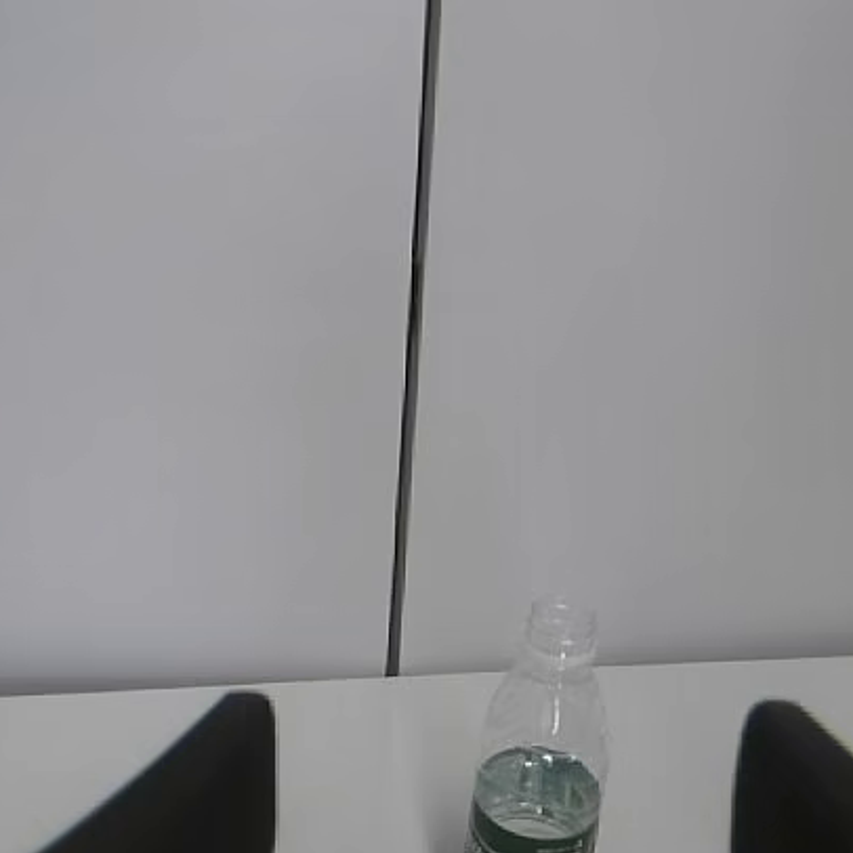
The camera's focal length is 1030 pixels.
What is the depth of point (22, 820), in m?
0.531
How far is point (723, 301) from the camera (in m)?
0.646
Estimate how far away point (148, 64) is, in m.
0.525
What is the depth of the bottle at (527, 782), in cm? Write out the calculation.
Real size ≈ 5.5 cm
Opposite edges: (476, 775), (601, 794)
Size in pixels = √((601 − 476)² + (794 − 775)²) = 126 px
Distance = focal length × real size / size in pixels = 1030 × 5.5 / 126 = 45.0 cm
